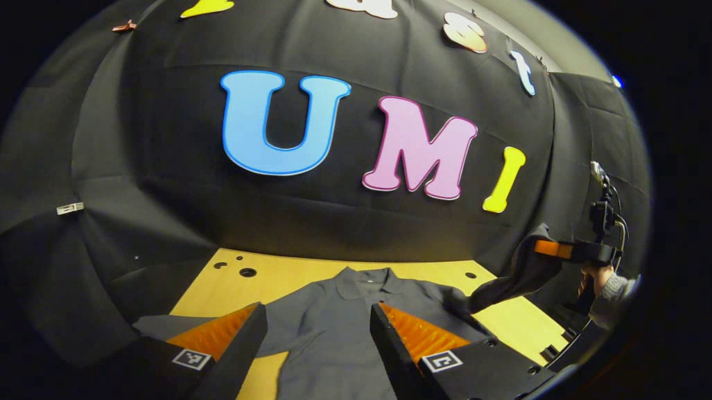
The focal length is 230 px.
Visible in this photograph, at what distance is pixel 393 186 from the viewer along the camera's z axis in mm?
669

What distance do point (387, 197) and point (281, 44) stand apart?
60.3cm

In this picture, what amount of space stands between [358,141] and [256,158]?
281 mm

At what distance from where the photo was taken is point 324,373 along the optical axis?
28.6 centimetres

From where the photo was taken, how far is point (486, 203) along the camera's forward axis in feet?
2.61

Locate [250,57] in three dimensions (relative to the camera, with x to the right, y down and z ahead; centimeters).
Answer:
(-25.6, -44.1, 42.5)

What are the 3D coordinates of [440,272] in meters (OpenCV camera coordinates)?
(0.348, 0.320, 0.800)

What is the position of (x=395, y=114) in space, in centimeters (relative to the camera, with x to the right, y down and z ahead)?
(11.9, -27.4, 58.1)

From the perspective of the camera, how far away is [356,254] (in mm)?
765

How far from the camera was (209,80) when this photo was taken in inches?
16.22

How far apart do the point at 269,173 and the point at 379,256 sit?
1.663 ft

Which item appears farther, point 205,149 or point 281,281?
point 281,281

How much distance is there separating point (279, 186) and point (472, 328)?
701mm

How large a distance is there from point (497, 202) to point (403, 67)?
68.7 centimetres

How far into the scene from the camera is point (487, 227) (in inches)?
33.86

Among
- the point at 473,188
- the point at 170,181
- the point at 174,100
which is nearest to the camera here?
the point at 174,100

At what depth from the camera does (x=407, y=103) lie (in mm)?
577

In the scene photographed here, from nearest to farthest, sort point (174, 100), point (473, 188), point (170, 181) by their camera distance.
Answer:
point (174, 100) → point (170, 181) → point (473, 188)

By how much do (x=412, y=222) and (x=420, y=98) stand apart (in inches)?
17.95

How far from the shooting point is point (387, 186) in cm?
66.6

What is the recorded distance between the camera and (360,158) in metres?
0.61

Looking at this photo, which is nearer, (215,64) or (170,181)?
(215,64)
